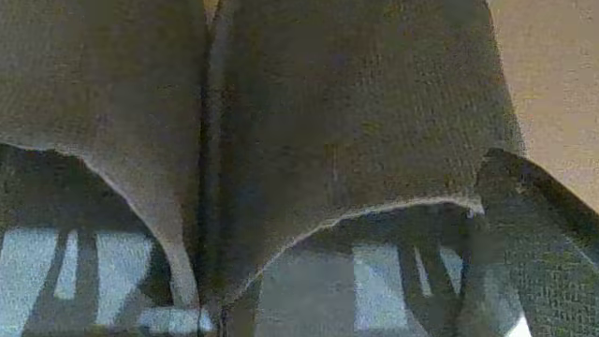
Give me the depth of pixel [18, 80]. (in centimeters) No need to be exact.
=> 12 centimeters
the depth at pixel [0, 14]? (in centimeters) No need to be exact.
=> 15 centimeters
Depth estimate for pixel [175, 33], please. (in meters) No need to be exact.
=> 0.19 meters
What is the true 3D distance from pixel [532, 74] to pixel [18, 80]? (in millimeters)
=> 213 millimeters
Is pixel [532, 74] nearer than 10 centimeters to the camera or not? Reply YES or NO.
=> NO
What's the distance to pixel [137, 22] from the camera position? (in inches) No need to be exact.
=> 7 inches
